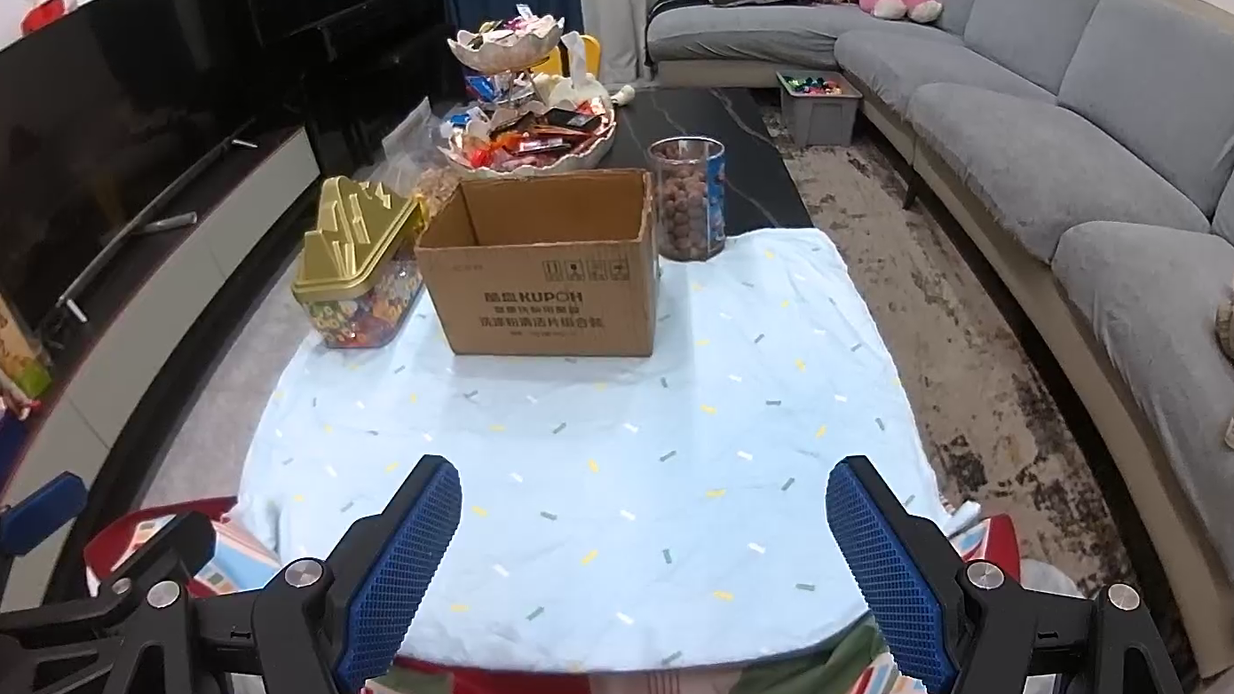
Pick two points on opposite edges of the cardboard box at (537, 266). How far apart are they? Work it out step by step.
Physical span: about 20.8 cm
Edges: (537, 177), (537, 354)
Span in the image = 354 - 177 = 177 px
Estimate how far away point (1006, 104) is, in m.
1.11
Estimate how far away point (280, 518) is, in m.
0.44
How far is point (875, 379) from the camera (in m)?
0.53
